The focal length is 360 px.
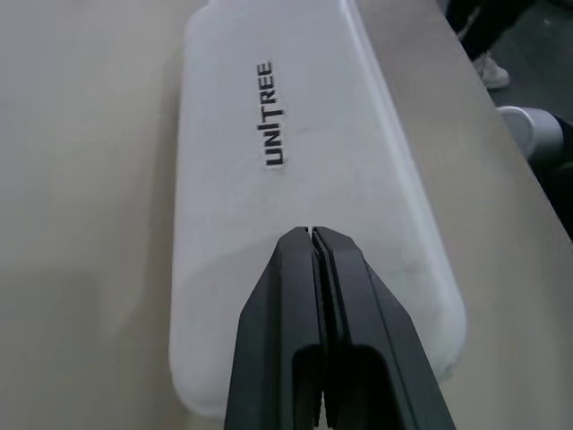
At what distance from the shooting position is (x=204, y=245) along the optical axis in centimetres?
11.7

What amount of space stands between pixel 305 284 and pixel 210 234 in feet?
0.189

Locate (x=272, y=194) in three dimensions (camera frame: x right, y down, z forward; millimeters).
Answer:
(-4, -7, 115)

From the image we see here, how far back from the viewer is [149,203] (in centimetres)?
16.1

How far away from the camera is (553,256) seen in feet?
0.554

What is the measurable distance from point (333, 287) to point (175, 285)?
6.4cm

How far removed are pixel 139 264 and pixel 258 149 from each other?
70 mm

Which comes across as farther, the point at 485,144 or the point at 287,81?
the point at 485,144

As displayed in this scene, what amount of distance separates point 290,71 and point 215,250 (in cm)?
7.5

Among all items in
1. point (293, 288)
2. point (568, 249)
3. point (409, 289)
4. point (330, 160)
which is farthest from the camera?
point (568, 249)

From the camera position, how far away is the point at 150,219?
0.513ft

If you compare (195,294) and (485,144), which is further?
(485,144)

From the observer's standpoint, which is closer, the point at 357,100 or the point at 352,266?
the point at 352,266

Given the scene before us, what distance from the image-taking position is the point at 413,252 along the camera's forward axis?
0.096 meters

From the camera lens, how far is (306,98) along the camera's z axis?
0.128 m

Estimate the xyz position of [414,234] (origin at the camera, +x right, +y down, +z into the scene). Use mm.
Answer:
(36, 5, 98)

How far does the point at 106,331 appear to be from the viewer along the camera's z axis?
0.426 ft

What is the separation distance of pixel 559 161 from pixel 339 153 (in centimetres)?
33.8

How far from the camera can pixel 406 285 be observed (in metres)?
0.093

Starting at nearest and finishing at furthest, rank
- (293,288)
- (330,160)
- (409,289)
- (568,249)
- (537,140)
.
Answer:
(293,288)
(409,289)
(330,160)
(568,249)
(537,140)

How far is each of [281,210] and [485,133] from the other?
16.3 centimetres

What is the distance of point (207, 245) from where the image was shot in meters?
0.116

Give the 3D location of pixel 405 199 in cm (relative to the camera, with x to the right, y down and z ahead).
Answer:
(3.5, -0.5, 10.3)
